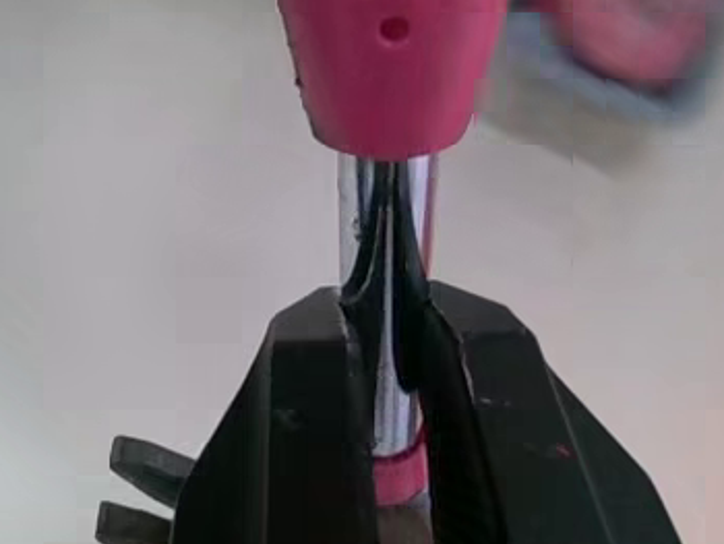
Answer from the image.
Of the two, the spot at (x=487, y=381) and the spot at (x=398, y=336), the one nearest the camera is the spot at (x=487, y=381).
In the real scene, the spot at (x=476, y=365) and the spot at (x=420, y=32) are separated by 3.1 cm, point to point.
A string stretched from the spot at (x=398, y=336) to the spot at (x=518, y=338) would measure 1.9 cm.
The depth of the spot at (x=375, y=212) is 9.1 cm.
